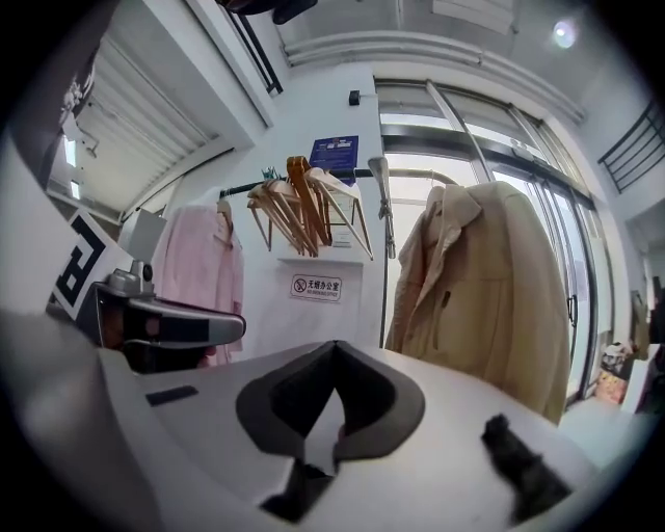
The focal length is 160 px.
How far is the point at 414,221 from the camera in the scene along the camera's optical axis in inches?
39.25

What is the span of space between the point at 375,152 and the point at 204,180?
1672 millimetres

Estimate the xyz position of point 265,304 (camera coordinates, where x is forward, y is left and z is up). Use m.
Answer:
(0.770, 0.359, -0.205)

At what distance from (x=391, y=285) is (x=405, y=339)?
0.497 meters

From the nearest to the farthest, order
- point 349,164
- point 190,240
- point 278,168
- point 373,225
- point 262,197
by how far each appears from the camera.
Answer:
point 262,197
point 190,240
point 373,225
point 349,164
point 278,168

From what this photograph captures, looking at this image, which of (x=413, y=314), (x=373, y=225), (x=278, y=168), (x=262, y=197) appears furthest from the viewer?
(x=278, y=168)

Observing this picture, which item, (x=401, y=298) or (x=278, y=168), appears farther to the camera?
(x=278, y=168)

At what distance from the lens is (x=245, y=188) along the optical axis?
0.523 metres

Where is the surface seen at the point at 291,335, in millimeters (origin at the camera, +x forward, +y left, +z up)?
(702, 205, -332)

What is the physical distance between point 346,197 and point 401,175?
1.277 feet

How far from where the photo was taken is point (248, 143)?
3.673 ft

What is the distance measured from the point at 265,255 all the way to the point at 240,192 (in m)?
0.377

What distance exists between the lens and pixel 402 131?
1.143 metres

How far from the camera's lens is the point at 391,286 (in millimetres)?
779

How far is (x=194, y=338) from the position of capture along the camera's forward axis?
0.101 meters

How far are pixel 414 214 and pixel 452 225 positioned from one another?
0.885m

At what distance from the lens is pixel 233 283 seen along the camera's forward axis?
637 millimetres

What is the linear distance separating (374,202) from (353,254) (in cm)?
28.5

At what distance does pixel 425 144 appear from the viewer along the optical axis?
113.3 cm

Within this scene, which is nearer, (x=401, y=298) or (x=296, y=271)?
(x=401, y=298)

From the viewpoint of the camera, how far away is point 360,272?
0.687 metres

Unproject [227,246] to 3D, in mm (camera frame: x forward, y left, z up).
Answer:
(581, 448, 80)

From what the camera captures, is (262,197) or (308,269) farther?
(308,269)
